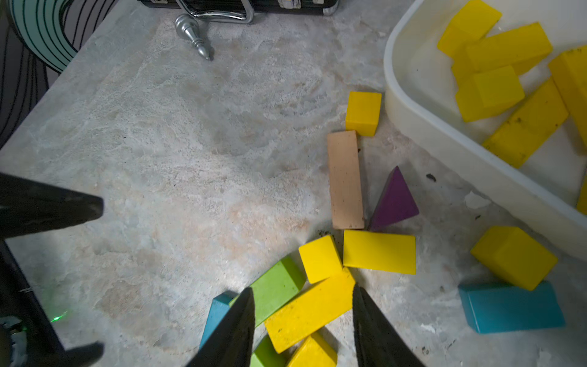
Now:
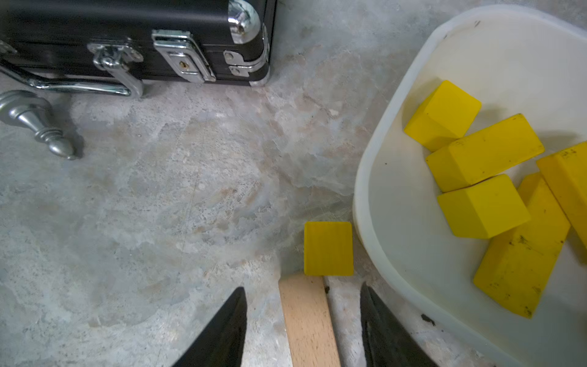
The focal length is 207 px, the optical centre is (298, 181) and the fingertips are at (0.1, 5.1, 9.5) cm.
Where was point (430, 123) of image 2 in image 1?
[455, 32]
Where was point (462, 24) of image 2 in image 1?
out of view
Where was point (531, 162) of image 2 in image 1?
[544, 66]
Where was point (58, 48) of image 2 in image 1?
out of view
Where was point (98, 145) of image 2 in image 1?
[222, 53]
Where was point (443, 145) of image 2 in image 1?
[462, 48]
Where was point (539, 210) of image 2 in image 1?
[542, 101]
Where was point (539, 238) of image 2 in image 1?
[535, 120]
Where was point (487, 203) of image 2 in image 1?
[489, 84]
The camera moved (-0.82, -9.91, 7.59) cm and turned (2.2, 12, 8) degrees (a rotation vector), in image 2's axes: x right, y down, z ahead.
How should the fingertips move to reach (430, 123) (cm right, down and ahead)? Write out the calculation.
Same point in image 1: (455, 32)
Lens distortion: small, but non-square pixels can throw off triangulation
Estimated depth ~ 14.6 cm
Right of the camera ~ 9.3 cm
Down from the camera ~ -3.8 cm
From the fingertips = (right, down, depth) - fingertips = (9.3, -3.8, 14.6) - (0.1, 5.1, 9.5) = (9.2, -8.9, 5.1) cm
Would closing now pinch that exact spot? no
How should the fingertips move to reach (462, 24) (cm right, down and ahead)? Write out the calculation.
Same point in image 1: out of view, so can't triangulate
Estimated depth ~ 12.0 cm
Right of the camera ~ 9.6 cm
Down from the camera ~ -8.6 cm
From the fingertips = (right, down, depth) - fingertips = (9.6, -8.6, 12.0) - (0.1, 5.1, 9.5) = (9.5, -13.7, 2.5) cm
Would closing now pinch that exact spot? no
